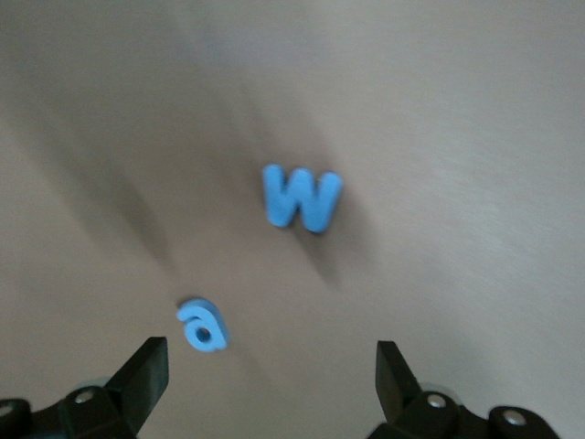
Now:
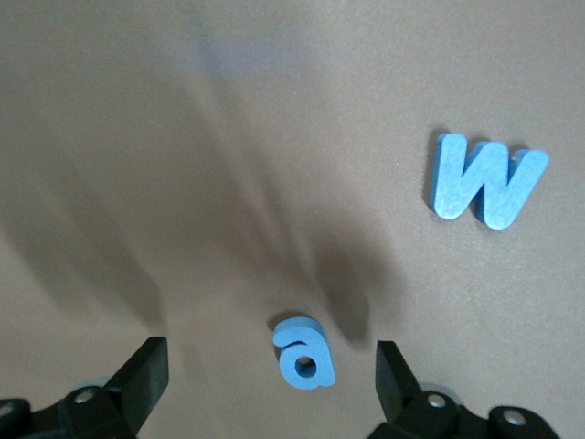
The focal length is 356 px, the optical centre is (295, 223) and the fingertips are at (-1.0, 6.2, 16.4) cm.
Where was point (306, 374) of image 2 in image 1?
[206, 340]
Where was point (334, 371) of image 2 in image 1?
[224, 338]
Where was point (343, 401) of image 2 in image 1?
[237, 360]
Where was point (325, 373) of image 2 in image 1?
[218, 339]
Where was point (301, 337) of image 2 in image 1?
[196, 314]
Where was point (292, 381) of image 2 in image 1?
[195, 345]
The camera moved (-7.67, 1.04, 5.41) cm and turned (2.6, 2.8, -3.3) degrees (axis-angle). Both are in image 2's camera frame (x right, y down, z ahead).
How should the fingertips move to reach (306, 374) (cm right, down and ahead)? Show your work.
Match in image 1: (206, 340)
Lens distortion: small
Without the rotation = (206, 340) rotated by (-2.6, -2.8, 3.3) degrees = (178, 354)
Disparity in x = 178 - 306 = -128 px
Pixels from centre = 178 - 295 = -117 px
Depth = (focal length * move right - pixels from centre * move ahead) / disparity = (356 * (-7.67) - (-117) * 5.41) / (-128) = (-2730.52 - (-632.97)) / (-128) = -2097.55 / (-128) = 16.4 cm
Right of the camera = (x - centre x) * depth / focal length = (306 - 295) * 16.4 / 356 = 0.5 cm
Down from the camera = (y - centre y) * depth / focal length = (374 - 223) * 16.4 / 356 = 7.0 cm
From the fingertips = (right, down, depth) - fingertips = (0.5, 7.0, 16.4) - (-1.0, 6.2, 16.4) = (1.5, 0.8, 0.0) cm
Between the fingers? yes
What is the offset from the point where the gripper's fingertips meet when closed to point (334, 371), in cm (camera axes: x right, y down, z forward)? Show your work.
Match in image 1: (224, 338)
Lens distortion: small
Without the rotation = (224, 338) rotated by (-2.6, -2.8, 3.3) degrees = (197, 353)
Disparity in x = 197 - 334 = -137 px
Pixels from centre = 197 - 295 = -98 px
Depth = (focal length * move right - pixels from centre * move ahead) / disparity = (356 * (-7.67) - (-98) * 5.41) / (-137) = (-2730.52 - (-530.18)) / (-137) = -2200.34 / (-137) = 16.1 cm
Right of the camera = (x - centre x) * depth / focal length = (334 - 295) * 16.1 / 356 = 1.8 cm
Down from the camera = (y - centre y) * depth / focal length = (371 - 223) * 16.1 / 356 = 6.7 cm
From the fingertips = (right, down, depth) - fingertips = (1.8, 6.7, 16.1) - (-1.0, 6.2, 16.4) = (2.8, 0.5, -0.3) cm
Between the fingers? maybe
